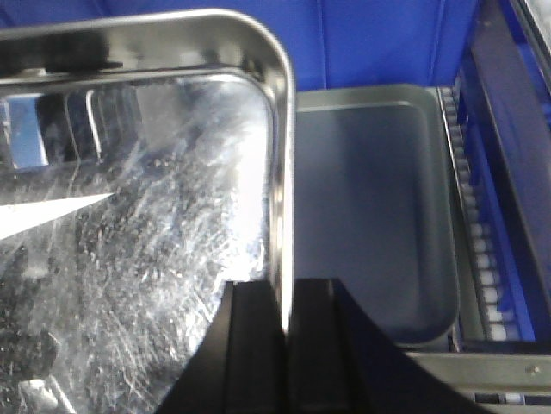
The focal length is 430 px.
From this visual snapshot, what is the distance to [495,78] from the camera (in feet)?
1.15

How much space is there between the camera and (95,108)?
0.703ft

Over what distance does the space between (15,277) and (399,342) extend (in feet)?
0.74

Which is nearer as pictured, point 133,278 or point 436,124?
point 133,278

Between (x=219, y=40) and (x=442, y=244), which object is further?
(x=442, y=244)

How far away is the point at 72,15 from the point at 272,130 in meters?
0.33

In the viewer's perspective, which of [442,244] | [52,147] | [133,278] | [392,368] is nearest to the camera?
[392,368]

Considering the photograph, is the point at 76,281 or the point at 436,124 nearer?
the point at 76,281

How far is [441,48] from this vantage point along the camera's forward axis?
38.4cm

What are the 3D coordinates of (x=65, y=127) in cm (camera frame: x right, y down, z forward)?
(-10.6, -3.3, 21.7)

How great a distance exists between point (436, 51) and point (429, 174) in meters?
0.12

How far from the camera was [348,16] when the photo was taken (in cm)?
34.9

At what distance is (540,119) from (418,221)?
0.350ft

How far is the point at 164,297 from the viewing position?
17.5 centimetres

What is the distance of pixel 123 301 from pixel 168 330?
2.3 cm

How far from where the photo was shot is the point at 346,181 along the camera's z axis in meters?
0.35

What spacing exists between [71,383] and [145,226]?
0.07 meters

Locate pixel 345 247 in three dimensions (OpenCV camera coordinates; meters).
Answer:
(0.054, 0.041, 0.322)

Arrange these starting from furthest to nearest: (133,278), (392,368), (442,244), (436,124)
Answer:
(436,124)
(442,244)
(133,278)
(392,368)

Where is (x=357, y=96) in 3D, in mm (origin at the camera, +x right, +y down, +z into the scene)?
(79, -91, 401)

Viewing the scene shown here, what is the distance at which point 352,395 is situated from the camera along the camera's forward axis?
75 mm

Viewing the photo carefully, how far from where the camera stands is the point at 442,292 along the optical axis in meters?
0.29

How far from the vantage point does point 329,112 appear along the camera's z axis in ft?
1.33
